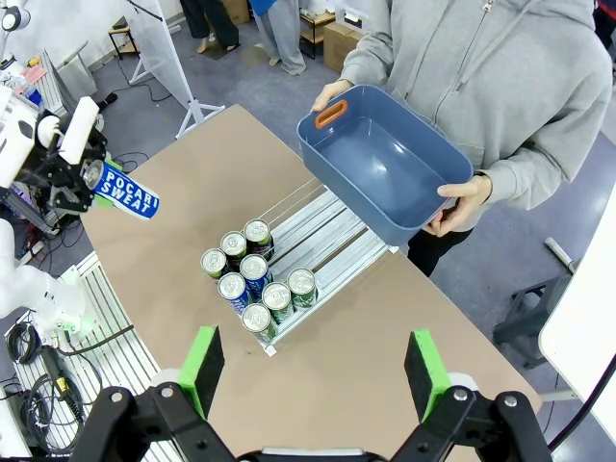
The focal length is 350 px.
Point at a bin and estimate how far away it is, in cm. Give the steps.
Pixel: (385, 164)
Opposite edges: (327, 105), (438, 211)
Size in the image = sqrt((438 - 327)^2 + (211 - 105)^2) = 153 px
True size: about 27.9 cm
Distance = focal length * true size / size in the image = 350 * 27.9 / 153 = 63.8 cm
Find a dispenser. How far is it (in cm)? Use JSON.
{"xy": [332, 232], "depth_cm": 81.0}
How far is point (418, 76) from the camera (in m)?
0.592
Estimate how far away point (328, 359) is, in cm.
69.3
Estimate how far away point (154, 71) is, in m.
2.203
